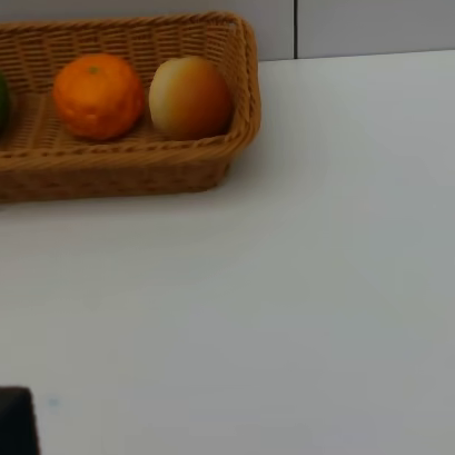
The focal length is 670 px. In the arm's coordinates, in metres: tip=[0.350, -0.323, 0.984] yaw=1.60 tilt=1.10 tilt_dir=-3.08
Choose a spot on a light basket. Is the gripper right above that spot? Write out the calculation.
Light basket: at (72, 175)
Spot straight below the gripper: below the picture
Gap right in the picture ≈ -0.156 m
Gap up in the picture ≈ 0.316 m
Picture right, in the arm's axes = (cos(yaw), sin(yaw)) = (cos(1.60), sin(1.60)) = (-0.029, 1.000)
Picture up, in the arm's axes = (-sin(yaw), cos(yaw)) = (-1.000, -0.029)
Move = gap right · picture right + gap up · picture up = -0.156 · (-0.029, 1.000) + 0.316 · (-1.000, -0.029) = (-0.311, -0.165) m
Target = tip + move = (0.350, -0.323) + (-0.311, -0.165) = (0.039, -0.488) m
Length of the move = √((-0.311)² + (-0.165)²) = 0.352 m
Lined up (within 0.02 m)? 0.352 ≥ 0.02, so no
